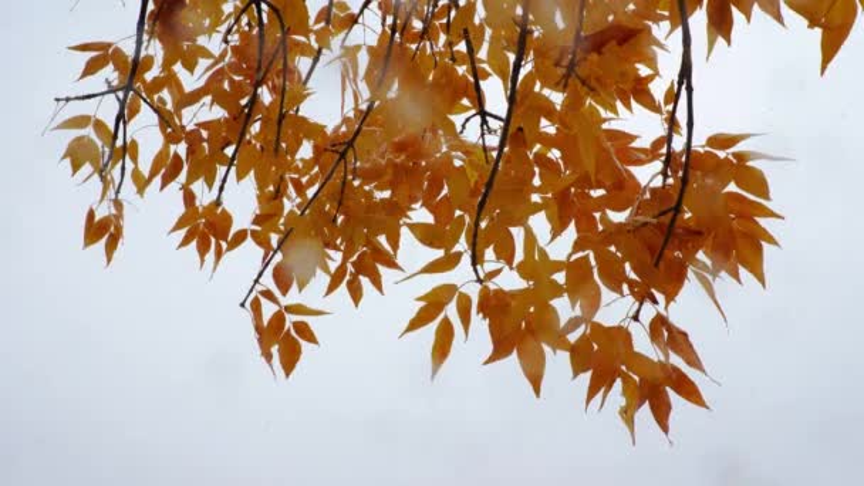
> i wonder if the orange leaf at 532,360 is wider than 6 centimeters
No.
> Length of the small branch fork at 478,95, in centimeters? Round it. Just the number.
16
> wondering how long the yellow leaf at 438,265 is
(in centimeters) Round it. Just the number.
8
